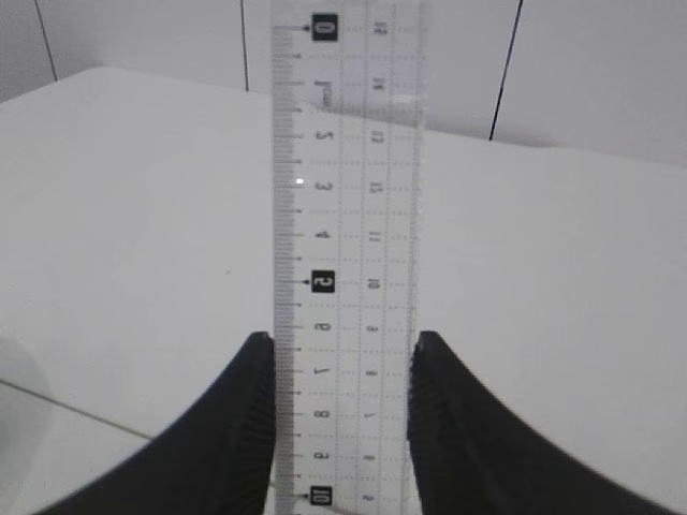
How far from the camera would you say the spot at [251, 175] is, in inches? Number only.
24.8
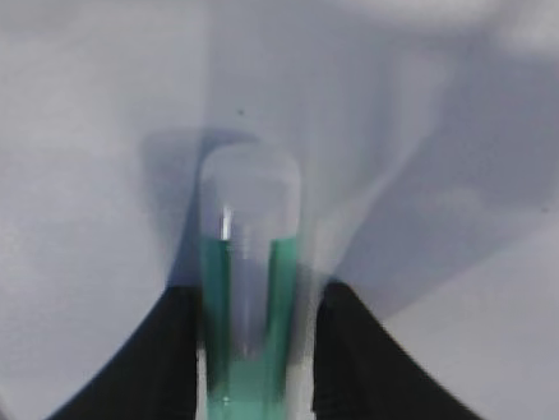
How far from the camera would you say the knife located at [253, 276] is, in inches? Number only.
3.9
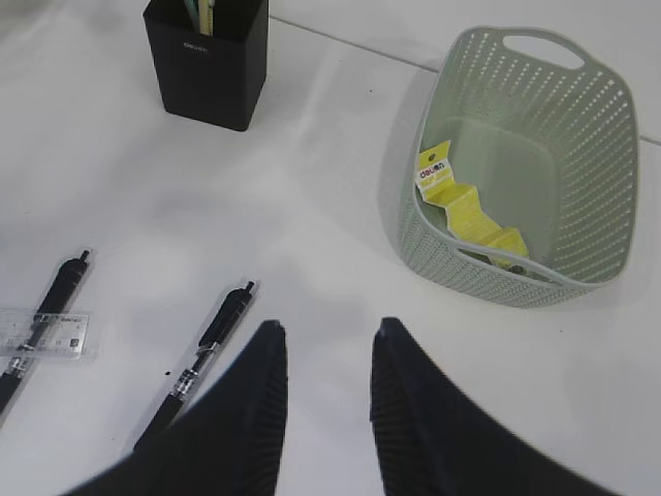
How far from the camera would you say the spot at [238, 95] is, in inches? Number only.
15.9
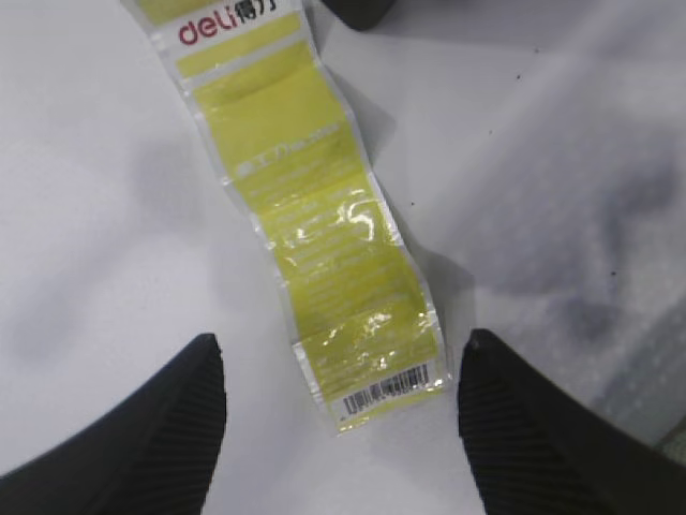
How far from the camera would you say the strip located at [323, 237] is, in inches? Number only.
5.9
